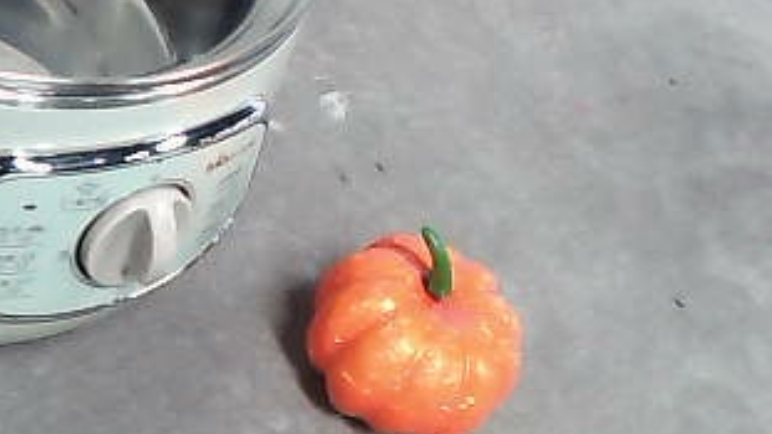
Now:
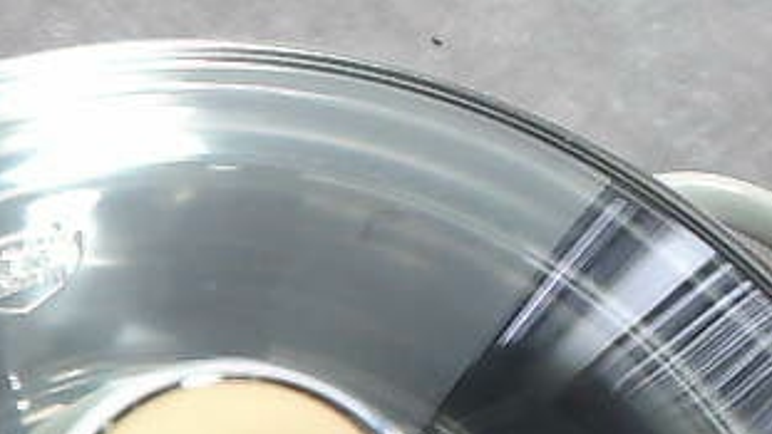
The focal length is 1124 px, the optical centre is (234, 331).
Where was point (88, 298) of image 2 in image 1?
out of view
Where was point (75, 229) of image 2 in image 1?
out of view
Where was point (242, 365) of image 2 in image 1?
out of view
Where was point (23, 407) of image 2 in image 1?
out of view
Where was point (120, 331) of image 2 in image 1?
out of view
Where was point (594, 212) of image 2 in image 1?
out of view
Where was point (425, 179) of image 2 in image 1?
out of view
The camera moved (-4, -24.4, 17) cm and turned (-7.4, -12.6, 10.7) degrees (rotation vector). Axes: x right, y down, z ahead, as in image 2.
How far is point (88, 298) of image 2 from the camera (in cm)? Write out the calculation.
Match in image 1: out of view, so can't triangulate
Estimated depth ≈ 19.5 cm
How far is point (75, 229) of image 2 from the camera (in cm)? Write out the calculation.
Match in image 1: out of view, so can't triangulate
Estimated depth ≈ 19.2 cm
